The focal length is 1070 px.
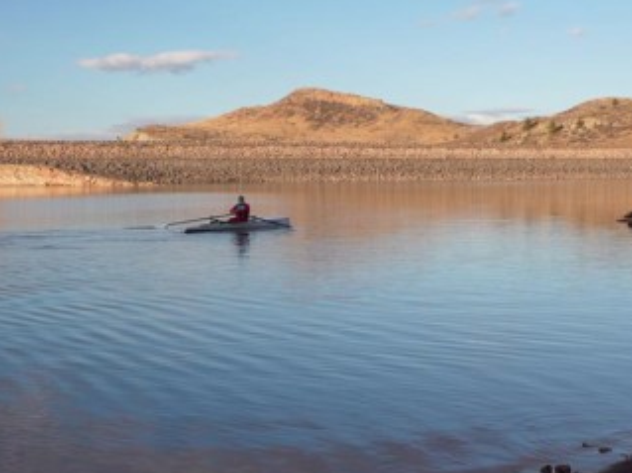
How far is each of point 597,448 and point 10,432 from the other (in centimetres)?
650

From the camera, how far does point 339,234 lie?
133 feet

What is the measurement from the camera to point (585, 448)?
11798 millimetres

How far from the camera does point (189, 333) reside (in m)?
19.0

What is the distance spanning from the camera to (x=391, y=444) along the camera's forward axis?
39.2 ft

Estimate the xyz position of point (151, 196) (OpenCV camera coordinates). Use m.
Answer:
(-11.00, -2.63, 71.05)

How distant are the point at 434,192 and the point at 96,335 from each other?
58188mm

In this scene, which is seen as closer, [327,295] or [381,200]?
[327,295]

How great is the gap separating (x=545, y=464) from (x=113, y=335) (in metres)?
9.63

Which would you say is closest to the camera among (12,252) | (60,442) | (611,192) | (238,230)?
(60,442)

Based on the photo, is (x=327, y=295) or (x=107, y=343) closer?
(x=107, y=343)

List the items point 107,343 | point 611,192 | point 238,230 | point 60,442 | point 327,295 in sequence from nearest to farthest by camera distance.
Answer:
point 60,442 < point 107,343 < point 327,295 < point 238,230 < point 611,192

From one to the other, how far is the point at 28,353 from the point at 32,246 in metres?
19.2

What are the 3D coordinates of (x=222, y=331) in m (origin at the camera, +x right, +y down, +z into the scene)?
(-1.68, 1.71, 19.26)

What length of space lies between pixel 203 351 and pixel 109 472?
6.51 meters

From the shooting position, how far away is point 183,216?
50822 millimetres

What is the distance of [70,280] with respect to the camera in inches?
1049

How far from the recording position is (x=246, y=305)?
22531 millimetres

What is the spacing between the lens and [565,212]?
5458 cm

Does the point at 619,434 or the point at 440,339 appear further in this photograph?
the point at 440,339

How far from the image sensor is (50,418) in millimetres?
12898

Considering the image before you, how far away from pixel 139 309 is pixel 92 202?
139ft

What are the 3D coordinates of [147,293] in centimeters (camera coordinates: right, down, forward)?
(-382, 131, 2420)
